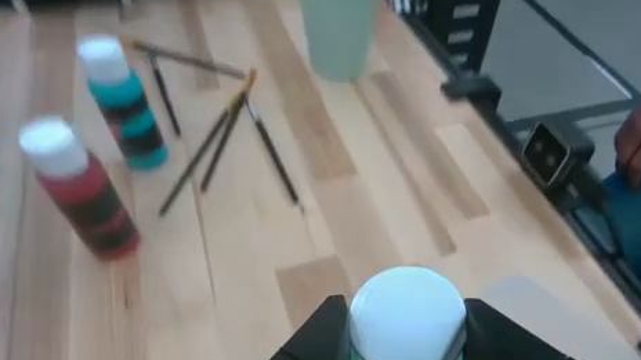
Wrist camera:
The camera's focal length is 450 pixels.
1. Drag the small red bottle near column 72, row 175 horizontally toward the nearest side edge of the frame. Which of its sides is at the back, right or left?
Right.
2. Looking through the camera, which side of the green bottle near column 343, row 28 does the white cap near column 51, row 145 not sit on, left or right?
Right.
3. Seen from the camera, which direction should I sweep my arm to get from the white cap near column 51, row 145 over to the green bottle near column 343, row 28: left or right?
Right.
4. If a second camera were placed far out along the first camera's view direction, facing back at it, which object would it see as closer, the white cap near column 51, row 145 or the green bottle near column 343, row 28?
The green bottle.
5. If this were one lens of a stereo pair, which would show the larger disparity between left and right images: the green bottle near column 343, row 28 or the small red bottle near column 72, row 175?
The small red bottle.
